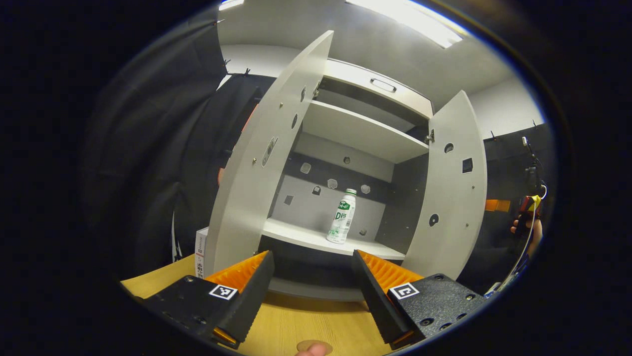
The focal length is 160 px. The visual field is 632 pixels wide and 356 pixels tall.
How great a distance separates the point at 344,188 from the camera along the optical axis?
2.311 ft

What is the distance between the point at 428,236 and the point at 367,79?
2.147 feet

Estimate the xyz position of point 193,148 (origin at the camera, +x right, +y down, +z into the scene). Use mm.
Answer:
(-686, -195, 688)

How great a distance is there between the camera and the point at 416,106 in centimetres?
49.0

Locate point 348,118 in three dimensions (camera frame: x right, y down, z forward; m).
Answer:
(0.108, -0.228, 0.493)

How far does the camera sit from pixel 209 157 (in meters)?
0.776

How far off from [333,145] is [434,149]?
440mm

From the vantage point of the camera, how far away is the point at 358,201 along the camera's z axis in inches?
27.67

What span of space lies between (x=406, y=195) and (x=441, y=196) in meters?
0.205

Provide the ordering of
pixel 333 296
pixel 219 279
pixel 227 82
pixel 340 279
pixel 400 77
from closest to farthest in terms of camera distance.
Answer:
pixel 219 279
pixel 333 296
pixel 340 279
pixel 227 82
pixel 400 77

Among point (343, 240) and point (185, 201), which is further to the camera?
point (185, 201)

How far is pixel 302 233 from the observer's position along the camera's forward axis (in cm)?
48.6

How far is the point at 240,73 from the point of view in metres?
0.876

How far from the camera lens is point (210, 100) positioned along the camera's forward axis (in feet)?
2.420

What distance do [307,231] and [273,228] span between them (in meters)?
0.156

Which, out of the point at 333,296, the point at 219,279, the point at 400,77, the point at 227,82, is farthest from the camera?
the point at 400,77

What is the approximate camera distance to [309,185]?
0.693m

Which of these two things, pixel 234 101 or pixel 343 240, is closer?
pixel 343 240

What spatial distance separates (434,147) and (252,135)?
0.562m

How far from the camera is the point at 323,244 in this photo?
1.352 feet

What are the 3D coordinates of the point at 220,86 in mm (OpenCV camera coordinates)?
(-689, -760, 813)

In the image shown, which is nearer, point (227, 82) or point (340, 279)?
point (340, 279)

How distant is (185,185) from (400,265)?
3.519ft
